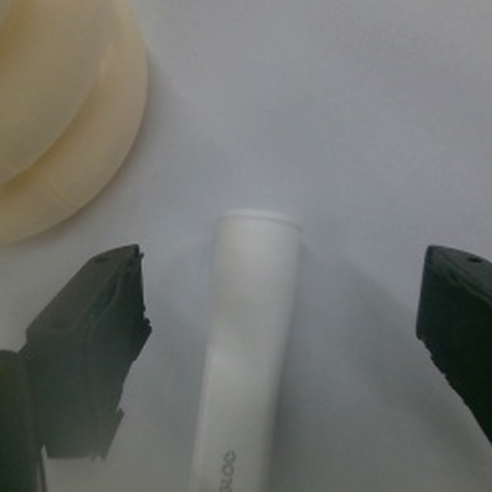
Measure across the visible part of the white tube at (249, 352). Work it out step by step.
Real size ≈ 2.0 cm
Opposite edges: (208, 348), (283, 357)
Size in pixels = √((283 - 208)² + (357 - 348)²) = 76 px
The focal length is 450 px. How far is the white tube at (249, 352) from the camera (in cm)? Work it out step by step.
Distance = focal length × real size / size in pixels = 450 × 2.0 / 76 = 11.8 cm
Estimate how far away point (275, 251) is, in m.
0.116
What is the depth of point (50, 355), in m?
0.066
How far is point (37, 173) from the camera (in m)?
0.118
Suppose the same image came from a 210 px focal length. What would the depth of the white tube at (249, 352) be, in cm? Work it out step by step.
Distance = focal length × real size / size in pixels = 210 × 2.0 / 76 = 5.5 cm
